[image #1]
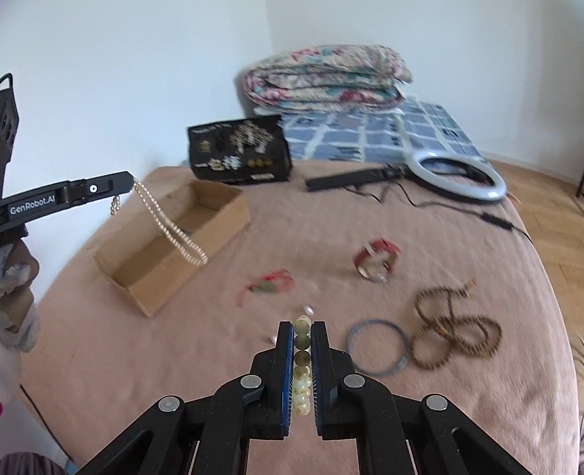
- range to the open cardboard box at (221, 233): 41 cm
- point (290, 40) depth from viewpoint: 130 cm
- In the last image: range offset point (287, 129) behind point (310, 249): 54 cm
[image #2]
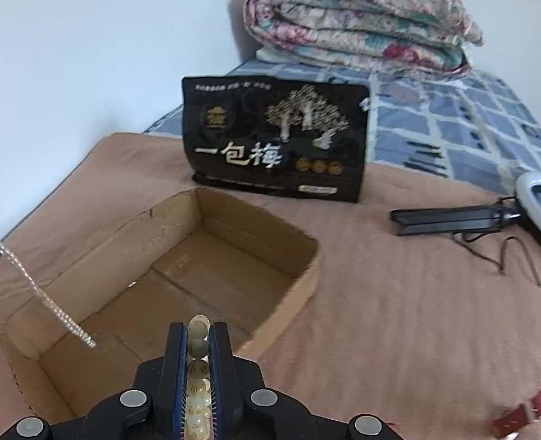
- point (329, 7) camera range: 86 cm
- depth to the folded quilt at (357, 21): 86 cm
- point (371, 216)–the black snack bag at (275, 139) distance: 15 cm
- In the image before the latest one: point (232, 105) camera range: 112 cm
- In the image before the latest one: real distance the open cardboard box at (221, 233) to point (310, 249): 14 cm
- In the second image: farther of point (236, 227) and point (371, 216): point (371, 216)
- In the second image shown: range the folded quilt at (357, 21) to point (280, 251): 87 cm
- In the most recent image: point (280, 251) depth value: 33 cm
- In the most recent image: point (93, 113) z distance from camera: 54 cm
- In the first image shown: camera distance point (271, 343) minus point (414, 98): -103 cm
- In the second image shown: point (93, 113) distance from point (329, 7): 75 cm
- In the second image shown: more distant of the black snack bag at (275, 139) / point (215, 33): point (215, 33)
